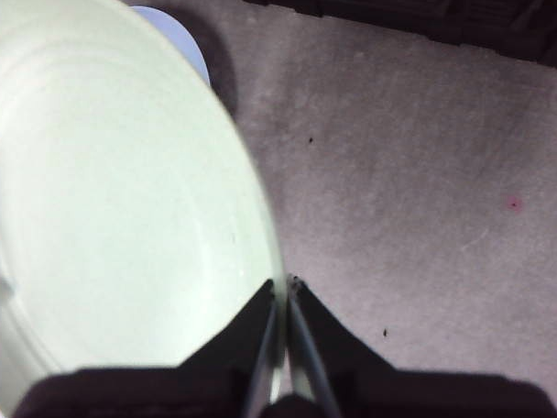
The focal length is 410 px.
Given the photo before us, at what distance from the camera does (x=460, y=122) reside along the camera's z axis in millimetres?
302

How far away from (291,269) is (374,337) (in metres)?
0.086

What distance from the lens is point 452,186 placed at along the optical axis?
0.304 m

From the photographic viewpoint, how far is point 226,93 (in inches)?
14.98

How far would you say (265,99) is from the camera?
365 millimetres

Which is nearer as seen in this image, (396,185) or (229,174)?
(229,174)

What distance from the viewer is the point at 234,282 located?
0.150 m

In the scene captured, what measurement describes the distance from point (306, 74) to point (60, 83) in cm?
22.7

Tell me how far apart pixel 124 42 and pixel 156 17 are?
0.274 metres

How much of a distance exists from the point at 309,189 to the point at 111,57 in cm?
22.2

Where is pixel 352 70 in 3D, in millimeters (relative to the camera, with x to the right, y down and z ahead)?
(60, -112, 334)

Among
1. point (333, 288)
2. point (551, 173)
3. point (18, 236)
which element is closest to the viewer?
point (18, 236)

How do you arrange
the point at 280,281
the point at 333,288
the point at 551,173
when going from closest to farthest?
the point at 280,281 → the point at 551,173 → the point at 333,288

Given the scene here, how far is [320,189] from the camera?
34.5 cm

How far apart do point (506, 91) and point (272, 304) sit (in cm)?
26.6

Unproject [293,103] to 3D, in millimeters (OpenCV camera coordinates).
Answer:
(13, -91, 354)

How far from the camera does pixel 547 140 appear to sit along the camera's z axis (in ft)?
0.919

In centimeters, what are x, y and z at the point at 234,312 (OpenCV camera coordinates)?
(-1.6, 3.8, 15.3)

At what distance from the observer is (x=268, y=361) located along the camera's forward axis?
10.2 centimetres

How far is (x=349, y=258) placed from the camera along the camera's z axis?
1.100 ft

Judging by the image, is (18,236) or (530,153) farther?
(530,153)

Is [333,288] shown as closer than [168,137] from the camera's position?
No

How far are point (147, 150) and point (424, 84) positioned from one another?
0.236 m
